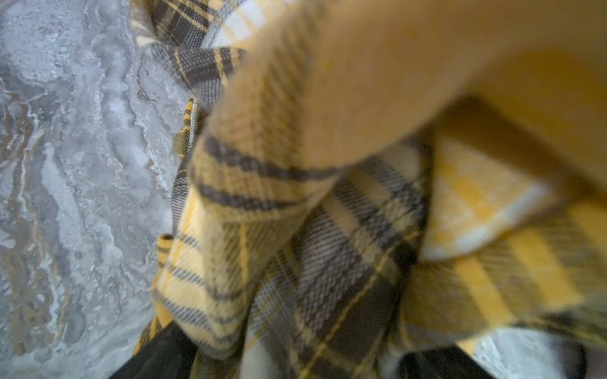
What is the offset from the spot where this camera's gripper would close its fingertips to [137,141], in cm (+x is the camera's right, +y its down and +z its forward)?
(-11.2, -8.6, 5.6)

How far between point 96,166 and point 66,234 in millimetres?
43

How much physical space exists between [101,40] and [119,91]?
0.147ft

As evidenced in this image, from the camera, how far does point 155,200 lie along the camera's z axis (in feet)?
0.47

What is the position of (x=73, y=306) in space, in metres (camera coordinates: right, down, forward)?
(-0.129, 0.060, 0.122)

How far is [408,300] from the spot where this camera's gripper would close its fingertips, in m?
0.05

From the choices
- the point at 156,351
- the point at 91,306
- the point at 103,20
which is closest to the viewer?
the point at 156,351

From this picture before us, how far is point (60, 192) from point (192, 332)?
14.7cm

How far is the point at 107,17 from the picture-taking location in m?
0.17

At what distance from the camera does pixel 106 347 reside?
121mm

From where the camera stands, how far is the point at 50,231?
5.08 inches

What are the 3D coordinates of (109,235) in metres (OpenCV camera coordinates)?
(-0.118, 0.023, 0.134)

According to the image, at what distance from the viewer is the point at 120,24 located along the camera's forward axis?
0.552ft

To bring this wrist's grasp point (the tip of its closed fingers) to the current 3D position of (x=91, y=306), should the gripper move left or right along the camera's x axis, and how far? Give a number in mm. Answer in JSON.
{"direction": "left", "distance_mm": 119}

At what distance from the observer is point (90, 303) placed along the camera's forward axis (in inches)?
4.89

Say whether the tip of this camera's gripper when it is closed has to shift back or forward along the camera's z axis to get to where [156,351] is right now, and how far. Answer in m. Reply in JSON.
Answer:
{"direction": "back", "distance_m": 0.035}

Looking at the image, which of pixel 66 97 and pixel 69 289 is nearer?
pixel 69 289

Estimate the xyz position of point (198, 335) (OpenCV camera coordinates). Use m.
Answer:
(-0.028, 0.037, 0.060)

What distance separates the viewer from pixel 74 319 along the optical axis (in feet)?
0.40

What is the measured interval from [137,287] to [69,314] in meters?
0.04

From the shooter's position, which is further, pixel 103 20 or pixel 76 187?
pixel 103 20

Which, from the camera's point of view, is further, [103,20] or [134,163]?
[103,20]

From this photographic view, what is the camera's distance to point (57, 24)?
16.0 cm

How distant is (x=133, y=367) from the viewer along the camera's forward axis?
0.06 m

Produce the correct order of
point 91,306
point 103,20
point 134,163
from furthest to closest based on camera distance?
1. point 103,20
2. point 134,163
3. point 91,306

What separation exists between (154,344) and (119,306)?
9.5 centimetres
